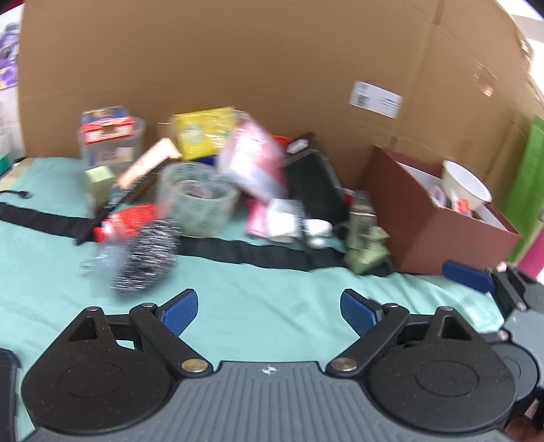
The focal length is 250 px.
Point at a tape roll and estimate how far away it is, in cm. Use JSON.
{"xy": [201, 201], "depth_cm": 23.9}
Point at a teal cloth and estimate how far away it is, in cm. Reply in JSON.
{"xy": [265, 289], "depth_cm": 23.4}
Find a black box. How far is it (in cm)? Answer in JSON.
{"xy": [316, 184], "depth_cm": 28.1}
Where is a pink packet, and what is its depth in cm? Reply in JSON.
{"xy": [253, 159], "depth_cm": 28.4}
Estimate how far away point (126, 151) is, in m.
0.27
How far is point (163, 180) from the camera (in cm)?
23.9
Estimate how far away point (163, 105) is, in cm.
30.5
